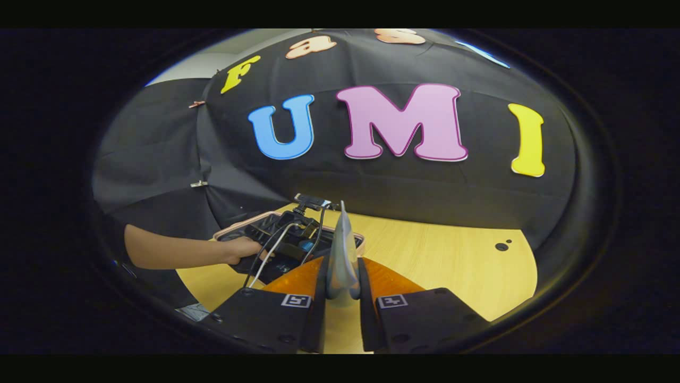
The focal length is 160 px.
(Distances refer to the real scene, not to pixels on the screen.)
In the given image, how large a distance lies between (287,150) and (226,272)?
569mm

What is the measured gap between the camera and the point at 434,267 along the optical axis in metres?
0.349

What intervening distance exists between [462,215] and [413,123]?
0.391 metres

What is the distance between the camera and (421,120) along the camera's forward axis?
0.332 metres

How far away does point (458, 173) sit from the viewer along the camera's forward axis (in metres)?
0.371

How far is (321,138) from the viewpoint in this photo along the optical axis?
1.629 feet

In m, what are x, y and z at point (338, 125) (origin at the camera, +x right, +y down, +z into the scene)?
(-0.005, -0.279, 0.443)

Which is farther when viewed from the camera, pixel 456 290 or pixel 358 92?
pixel 358 92

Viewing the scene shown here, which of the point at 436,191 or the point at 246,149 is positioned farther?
the point at 246,149

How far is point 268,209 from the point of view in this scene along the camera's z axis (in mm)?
880

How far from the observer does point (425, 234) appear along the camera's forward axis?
50.2cm

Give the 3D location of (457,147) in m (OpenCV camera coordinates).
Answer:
(0.331, -0.184, 0.327)

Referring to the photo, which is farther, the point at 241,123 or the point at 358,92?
the point at 241,123

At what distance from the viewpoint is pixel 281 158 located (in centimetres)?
62.6

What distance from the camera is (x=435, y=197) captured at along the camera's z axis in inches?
18.06

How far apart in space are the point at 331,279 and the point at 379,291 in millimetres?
33

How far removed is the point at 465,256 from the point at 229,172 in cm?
111.9

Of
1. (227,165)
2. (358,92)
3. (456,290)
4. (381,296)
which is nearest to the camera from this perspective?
(381,296)

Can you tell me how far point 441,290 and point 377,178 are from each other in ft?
1.580

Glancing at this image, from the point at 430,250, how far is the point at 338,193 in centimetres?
41.4

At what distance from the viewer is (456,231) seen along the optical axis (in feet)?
1.556

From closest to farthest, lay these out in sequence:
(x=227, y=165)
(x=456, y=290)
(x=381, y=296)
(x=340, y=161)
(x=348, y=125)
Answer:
(x=381, y=296), (x=456, y=290), (x=348, y=125), (x=340, y=161), (x=227, y=165)

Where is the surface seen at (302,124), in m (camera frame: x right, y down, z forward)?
(-0.134, -0.318, 0.484)
